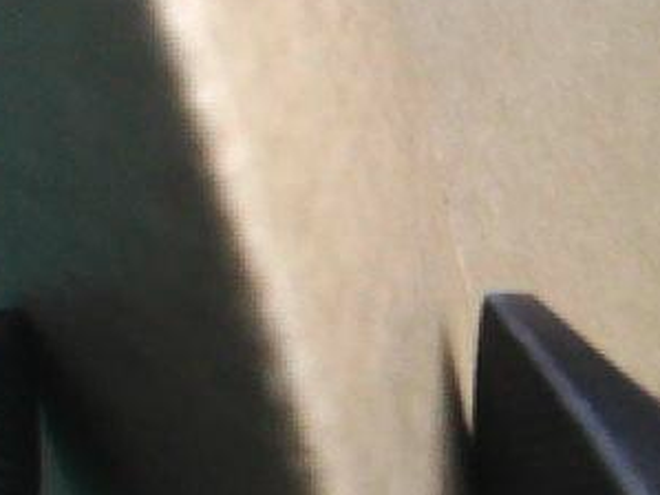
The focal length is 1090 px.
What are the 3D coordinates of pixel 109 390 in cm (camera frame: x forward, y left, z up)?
(10.5, 2.1, -1.3)

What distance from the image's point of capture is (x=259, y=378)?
8.6cm

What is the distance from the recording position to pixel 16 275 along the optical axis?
0.362 ft

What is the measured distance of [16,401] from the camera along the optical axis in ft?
0.356

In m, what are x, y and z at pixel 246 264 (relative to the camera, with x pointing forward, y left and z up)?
(0.082, 0.006, -0.001)

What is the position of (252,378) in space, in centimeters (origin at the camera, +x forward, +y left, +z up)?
(8.6, 0.6, -1.0)

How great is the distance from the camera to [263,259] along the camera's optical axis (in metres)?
0.082

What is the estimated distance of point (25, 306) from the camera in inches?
4.45

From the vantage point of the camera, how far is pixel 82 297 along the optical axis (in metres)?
0.100

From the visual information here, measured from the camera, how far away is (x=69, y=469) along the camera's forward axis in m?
0.122

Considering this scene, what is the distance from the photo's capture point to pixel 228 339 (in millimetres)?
86

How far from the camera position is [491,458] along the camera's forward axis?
0.384 ft
